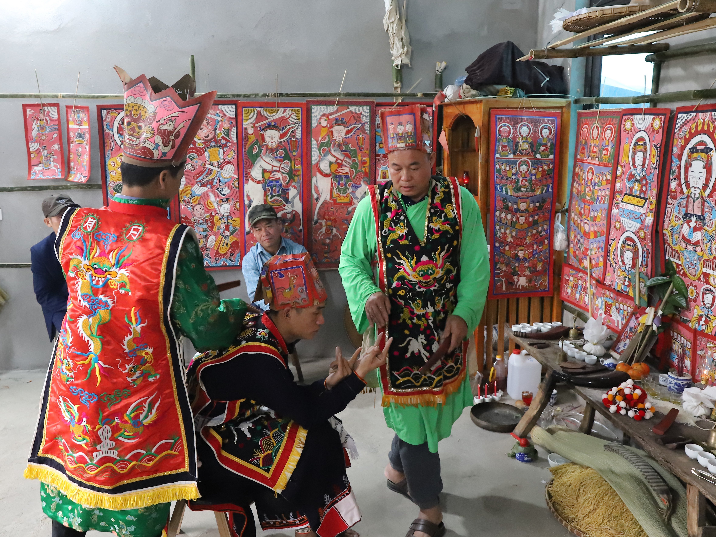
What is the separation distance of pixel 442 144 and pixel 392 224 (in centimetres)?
137

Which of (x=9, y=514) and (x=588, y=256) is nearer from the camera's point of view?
(x=9, y=514)

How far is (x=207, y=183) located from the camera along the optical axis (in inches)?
184

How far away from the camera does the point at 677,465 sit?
2.09 m

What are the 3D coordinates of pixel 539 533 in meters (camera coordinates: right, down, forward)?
(0.85, 1.24, 2.63)

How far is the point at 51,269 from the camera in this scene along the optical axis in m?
3.52

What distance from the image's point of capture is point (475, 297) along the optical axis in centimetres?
244

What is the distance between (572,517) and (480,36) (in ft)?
12.2

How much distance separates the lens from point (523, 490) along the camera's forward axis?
9.74 ft

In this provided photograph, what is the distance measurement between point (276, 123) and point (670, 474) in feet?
12.0

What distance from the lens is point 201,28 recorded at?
4511 mm

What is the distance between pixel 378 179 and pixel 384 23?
1250 mm

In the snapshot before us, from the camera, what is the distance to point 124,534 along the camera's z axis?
1894 millimetres

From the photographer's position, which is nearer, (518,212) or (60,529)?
(60,529)

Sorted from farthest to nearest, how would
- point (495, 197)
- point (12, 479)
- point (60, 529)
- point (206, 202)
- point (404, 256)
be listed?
1. point (206, 202)
2. point (495, 197)
3. point (12, 479)
4. point (404, 256)
5. point (60, 529)

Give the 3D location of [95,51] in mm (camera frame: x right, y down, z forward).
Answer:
(-2048, -1690, 4470)

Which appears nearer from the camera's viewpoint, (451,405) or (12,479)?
(451,405)

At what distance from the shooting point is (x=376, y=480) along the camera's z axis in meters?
3.12

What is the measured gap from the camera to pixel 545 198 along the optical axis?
3986mm

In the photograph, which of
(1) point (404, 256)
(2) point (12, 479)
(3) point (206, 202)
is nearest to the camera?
(1) point (404, 256)

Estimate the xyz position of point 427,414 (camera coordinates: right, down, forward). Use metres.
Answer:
(0.30, 0.64, 2.48)

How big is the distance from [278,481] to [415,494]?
0.76 m

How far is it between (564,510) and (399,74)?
348 centimetres
